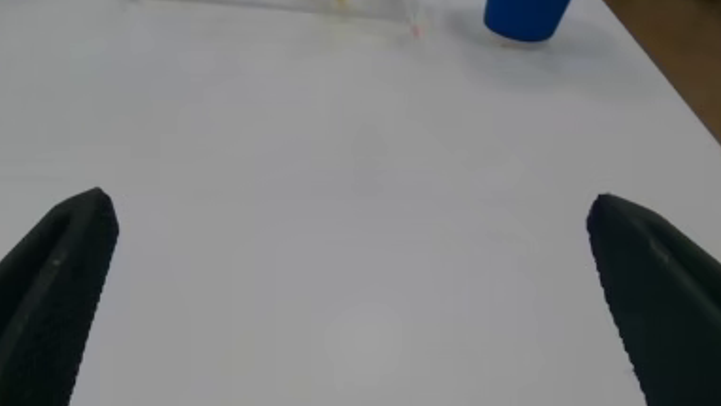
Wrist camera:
<question>Can you tell if the point at (567, 323) is more than 21 centimetres away from the camera?</question>
<answer>yes</answer>
<question>How far back from the lens is the point at (706, 152)?</question>
<answer>Maybe 42.9 centimetres.</answer>
<question>the point at (359, 180) further than 50 centimetres from cam</question>
<answer>no</answer>
<question>what is distance of the point at (136, 48) to the camera</question>
<answer>It's 43.9 centimetres away.</answer>
